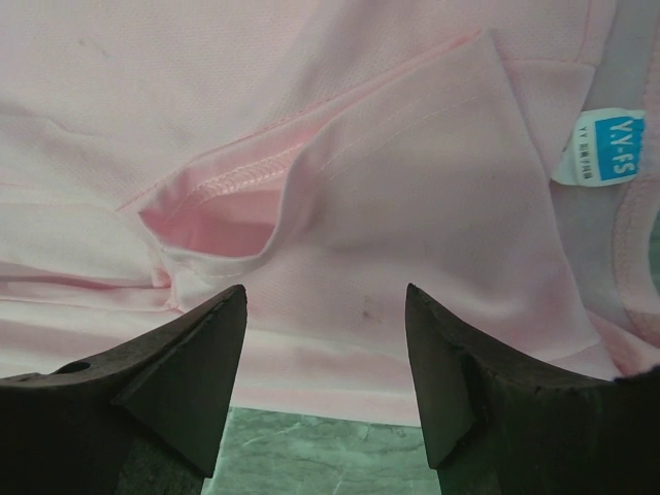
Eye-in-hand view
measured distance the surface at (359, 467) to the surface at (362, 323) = 10.4 centimeters
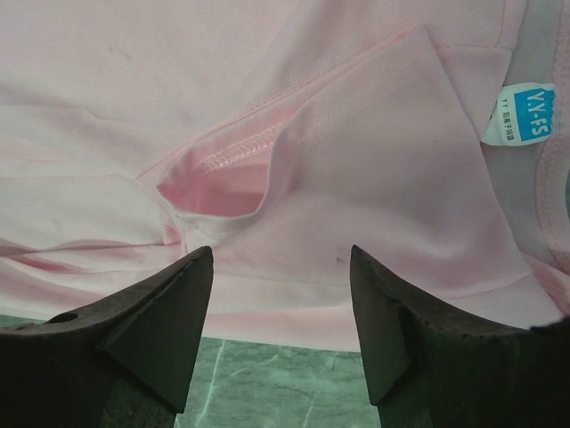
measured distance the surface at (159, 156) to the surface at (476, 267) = 18.3 centimeters
